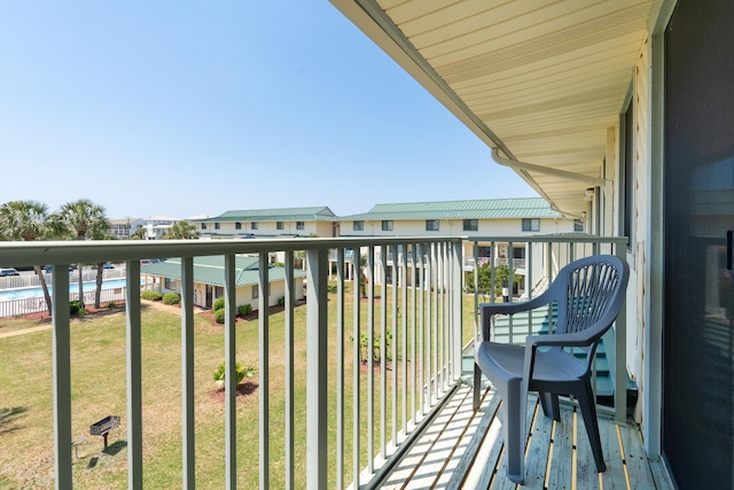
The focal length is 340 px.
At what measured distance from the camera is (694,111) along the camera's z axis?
121cm

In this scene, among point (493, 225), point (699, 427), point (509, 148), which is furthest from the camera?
point (493, 225)

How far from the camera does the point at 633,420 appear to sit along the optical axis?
1.93 m

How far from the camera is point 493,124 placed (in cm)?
336

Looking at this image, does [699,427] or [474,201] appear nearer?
[699,427]

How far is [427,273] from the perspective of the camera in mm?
2143

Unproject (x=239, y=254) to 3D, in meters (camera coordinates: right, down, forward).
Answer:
(-0.35, 0.02, 0.93)

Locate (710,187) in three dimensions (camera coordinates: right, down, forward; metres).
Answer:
(1.07, -0.18, 1.07)

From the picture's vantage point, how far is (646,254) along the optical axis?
175cm

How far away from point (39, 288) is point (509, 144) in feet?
14.2

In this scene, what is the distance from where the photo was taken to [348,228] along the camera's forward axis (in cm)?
2644

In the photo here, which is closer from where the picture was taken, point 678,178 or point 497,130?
point 678,178

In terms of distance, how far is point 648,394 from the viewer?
165 centimetres

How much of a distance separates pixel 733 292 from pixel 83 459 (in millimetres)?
1793

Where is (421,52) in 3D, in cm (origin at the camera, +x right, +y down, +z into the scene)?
(32, -112, 199)

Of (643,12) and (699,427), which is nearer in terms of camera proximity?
(699,427)

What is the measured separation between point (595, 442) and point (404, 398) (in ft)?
2.81

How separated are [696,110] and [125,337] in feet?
6.06

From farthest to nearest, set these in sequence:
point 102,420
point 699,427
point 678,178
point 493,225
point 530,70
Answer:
point 493,225
point 530,70
point 678,178
point 699,427
point 102,420

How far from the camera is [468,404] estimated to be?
216 cm

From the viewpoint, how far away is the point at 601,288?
1806 millimetres

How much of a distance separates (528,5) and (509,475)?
6.96 feet

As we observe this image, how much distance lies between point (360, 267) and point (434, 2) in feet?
4.10
